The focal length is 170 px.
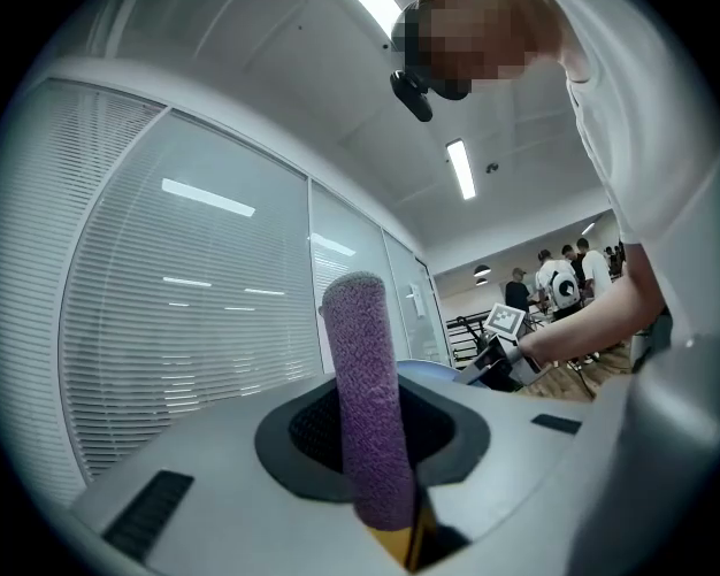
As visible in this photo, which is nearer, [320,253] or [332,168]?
[320,253]

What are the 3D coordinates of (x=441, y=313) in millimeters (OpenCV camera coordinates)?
(1683, 533, 3391)

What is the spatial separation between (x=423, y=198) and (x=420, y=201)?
0.105m

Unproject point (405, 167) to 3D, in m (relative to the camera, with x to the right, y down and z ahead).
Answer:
(0.742, -2.008, 2.477)

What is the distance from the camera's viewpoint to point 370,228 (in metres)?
1.882

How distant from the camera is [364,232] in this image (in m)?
1.705

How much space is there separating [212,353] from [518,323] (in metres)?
0.880

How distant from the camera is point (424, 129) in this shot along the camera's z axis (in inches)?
72.90

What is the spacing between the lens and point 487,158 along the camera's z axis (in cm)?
223.8

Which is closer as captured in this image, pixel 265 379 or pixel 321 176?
pixel 265 379

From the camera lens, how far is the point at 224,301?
1.955 ft

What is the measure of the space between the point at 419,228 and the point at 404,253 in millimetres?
1860

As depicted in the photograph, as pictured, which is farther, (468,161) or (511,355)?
(468,161)

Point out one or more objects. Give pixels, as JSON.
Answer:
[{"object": "cloth", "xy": [368, 396]}]

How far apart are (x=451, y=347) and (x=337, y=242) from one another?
3.259 meters

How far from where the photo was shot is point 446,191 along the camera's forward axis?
9.826ft

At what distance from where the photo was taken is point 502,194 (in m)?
2.816

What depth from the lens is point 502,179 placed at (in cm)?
265.9
